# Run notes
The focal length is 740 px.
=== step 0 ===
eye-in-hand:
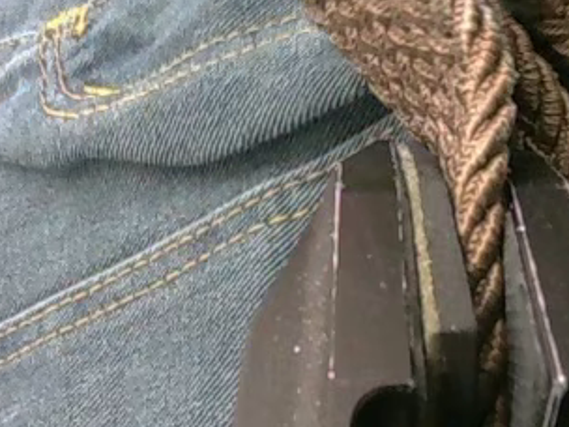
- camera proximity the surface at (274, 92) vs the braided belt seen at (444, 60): the braided belt seen at (444, 60)
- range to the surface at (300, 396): 59 mm
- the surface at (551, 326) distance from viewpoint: 59 mm
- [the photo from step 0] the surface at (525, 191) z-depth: 69 mm
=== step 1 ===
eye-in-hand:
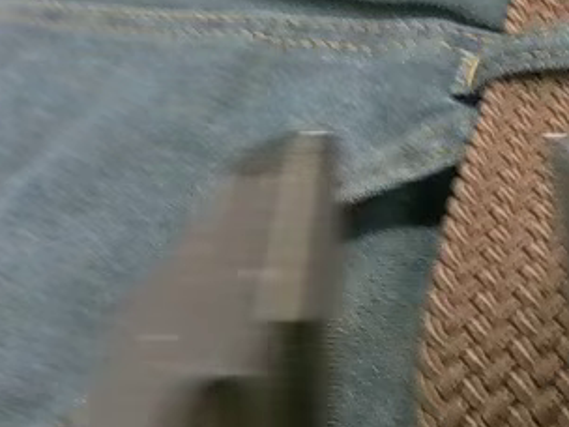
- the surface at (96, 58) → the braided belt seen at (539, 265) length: 172 mm
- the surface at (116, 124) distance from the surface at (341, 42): 73 mm
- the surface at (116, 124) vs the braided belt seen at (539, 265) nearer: the braided belt seen at (539, 265)
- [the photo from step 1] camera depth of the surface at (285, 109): 195 mm
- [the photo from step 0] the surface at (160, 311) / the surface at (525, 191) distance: 107 mm
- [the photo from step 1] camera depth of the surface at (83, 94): 238 mm
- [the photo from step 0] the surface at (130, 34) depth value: 182 mm
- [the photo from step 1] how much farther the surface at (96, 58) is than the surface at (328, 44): 46 mm
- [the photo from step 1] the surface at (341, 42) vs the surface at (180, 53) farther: the surface at (180, 53)
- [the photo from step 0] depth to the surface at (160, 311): 161 mm
